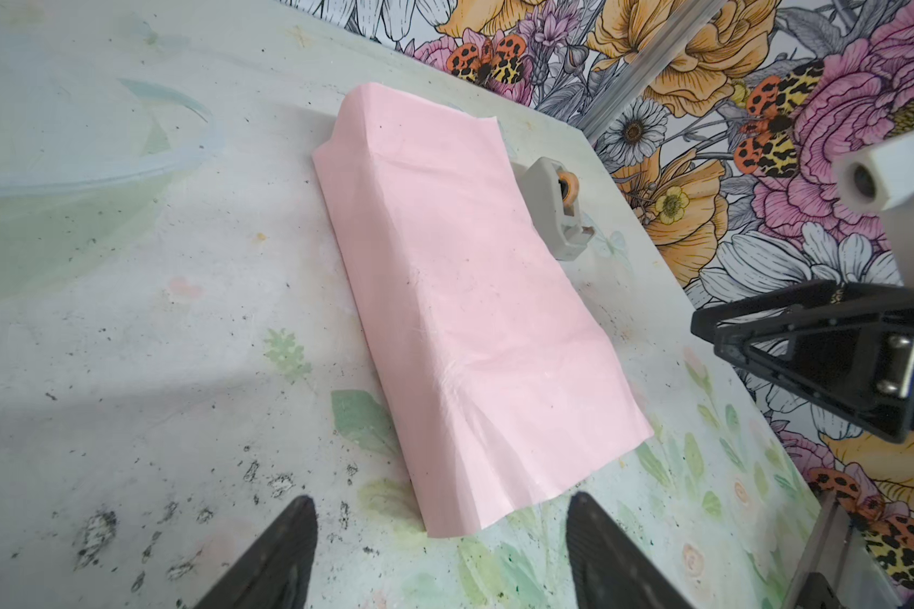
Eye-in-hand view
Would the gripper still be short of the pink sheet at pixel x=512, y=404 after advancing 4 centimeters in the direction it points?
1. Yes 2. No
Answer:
1. Yes
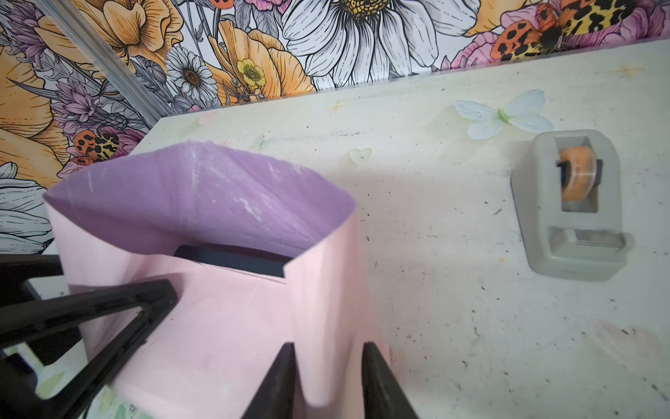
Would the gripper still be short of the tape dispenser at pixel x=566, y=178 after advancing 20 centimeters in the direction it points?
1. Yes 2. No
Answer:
2. No
